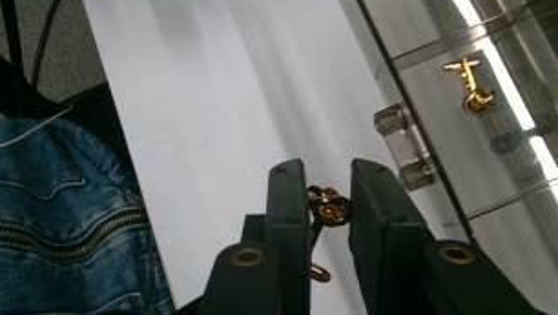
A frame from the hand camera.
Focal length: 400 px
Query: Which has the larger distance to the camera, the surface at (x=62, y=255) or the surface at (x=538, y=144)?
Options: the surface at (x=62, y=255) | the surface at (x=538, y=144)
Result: the surface at (x=62, y=255)
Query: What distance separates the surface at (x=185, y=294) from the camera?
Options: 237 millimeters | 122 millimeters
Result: 237 millimeters
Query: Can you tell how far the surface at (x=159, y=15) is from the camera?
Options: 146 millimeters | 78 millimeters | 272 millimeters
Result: 272 millimeters
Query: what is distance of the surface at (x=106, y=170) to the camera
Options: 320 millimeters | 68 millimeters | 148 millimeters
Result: 320 millimeters
